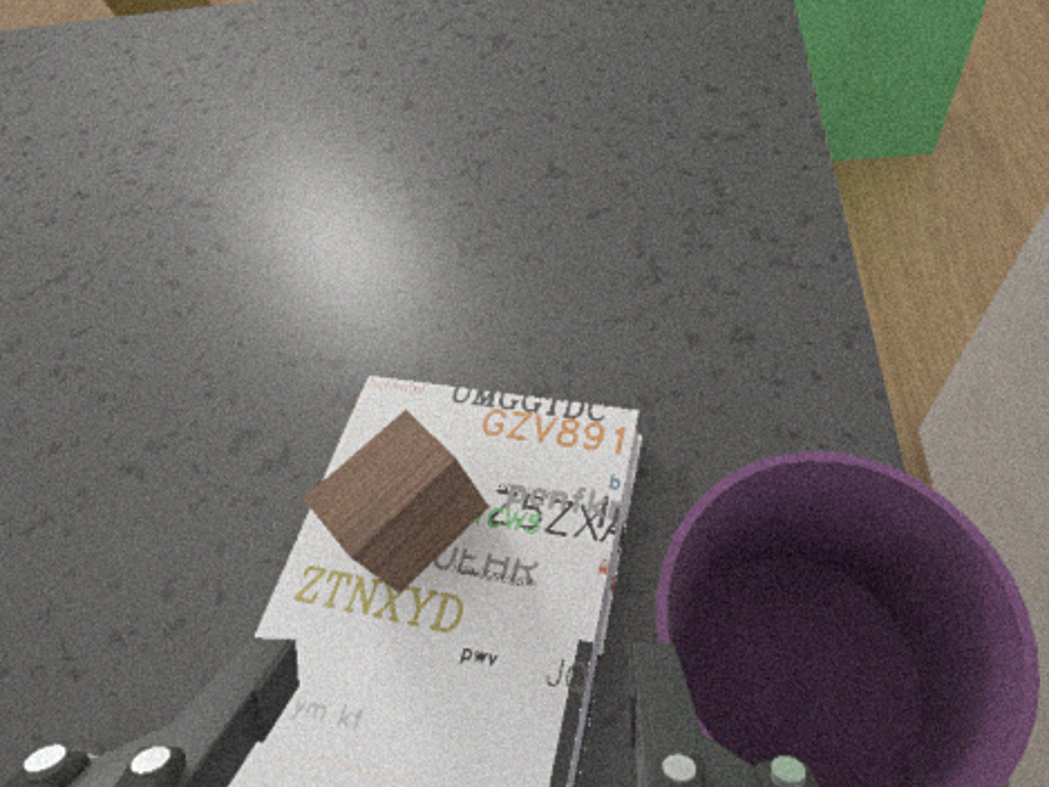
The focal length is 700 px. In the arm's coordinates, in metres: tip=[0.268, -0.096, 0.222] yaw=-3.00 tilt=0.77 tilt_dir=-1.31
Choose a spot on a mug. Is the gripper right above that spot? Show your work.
Mug: pixel (853, 638)
Where the gripper would land if it went straight down: (566, 728)
Offset right in the picture ≈ 0.103 m
Offset up in the picture ≈ 0.031 m
Picture right, in the arm's axes = (cos(yaw), sin(yaw)) = (cos(-3.00), sin(-3.00)) = (-0.990, -0.141)
Picture up, in the arm's axes = (-sin(yaw), cos(yaw)) = (0.141, -0.990)
Move = offset right × picture right + offset up × picture up = 0.103 × (-0.990, -0.141) + 0.031 × (0.141, -0.990) = (-0.098, -0.045) m
New position = tip + move = (0.268, -0.096) + (-0.098, -0.045) = (0.170, -0.141) m
Distance to move = √((-0.098)² + (-0.045)²) = 0.108 m
Lined up (within 0.02 m)? 0.108 ≥ 0.02, so no
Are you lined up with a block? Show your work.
Block: pixel (397, 501)
Where the gripper would land if it went straight down: (566, 728)
Offset right in the picture ≈ -0.052 m
Offset up in the picture ≈ 0.063 m
Picture right, in the arm's axes = (cos(yaw), sin(yaw)) = (cos(-3.00), sin(-3.00)) = (-0.990, -0.141)
Picture up, in the arm's axes = (-sin(yaw), cos(yaw)) = (0.141, -0.990)
Move = offset right × picture right + offset up × picture up = -0.052 × (-0.990, -0.141) + 0.063 × (0.141, -0.990) = (0.060, -0.055) m
New position = tip + move = (0.268, -0.096) + (0.060, -0.055) = (0.328, -0.151) m
Distance to move = √(0.060² + (-0.055)²) = 0.081 m
Lined up (within 0.02 m)? 0.081 ≥ 0.02, so no
